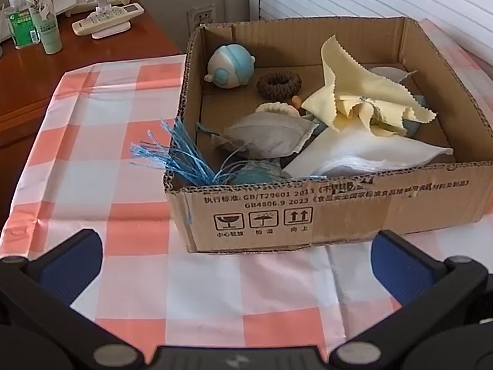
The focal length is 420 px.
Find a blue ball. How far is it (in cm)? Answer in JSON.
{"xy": [239, 63], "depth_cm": 42.7}
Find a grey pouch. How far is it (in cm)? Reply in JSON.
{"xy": [269, 134], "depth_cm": 33.5}
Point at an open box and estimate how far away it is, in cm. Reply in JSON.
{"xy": [330, 206], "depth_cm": 28.0}
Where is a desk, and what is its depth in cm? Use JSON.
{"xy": [108, 151], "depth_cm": 41.1}
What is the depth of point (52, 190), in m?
0.368
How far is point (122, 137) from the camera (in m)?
0.426
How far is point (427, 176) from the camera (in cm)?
26.3
